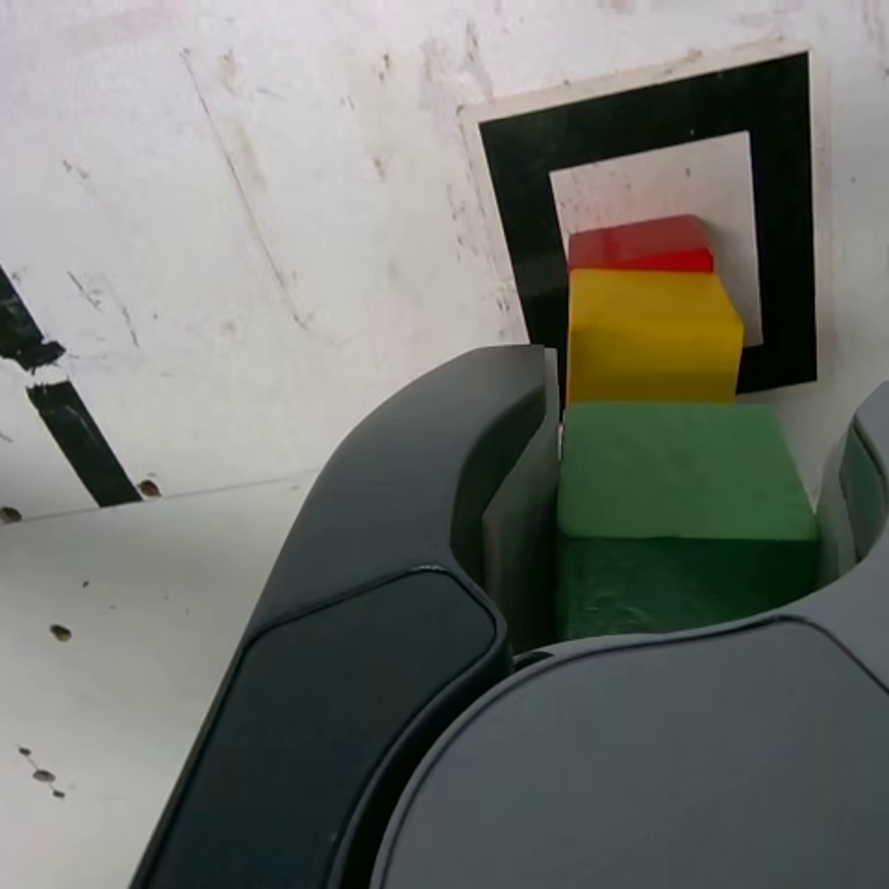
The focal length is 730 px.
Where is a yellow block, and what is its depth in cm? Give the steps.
Location: (652, 334)
Opposite edges: (569, 335), (743, 341)
Apparent size = sqrt((743 - 569)^2 + (341 - 335)^2) = 174 px
True size ≈ 4.1 cm
Distance = focal length * true size / apparent size = 730 * 4.1 / 174 = 17.2 cm
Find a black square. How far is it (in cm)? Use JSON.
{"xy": [758, 100], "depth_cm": 21.0}
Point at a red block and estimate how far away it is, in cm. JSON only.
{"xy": [660, 245], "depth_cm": 20.6}
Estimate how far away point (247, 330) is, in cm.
25.3
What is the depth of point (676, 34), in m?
0.202
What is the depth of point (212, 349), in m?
0.258
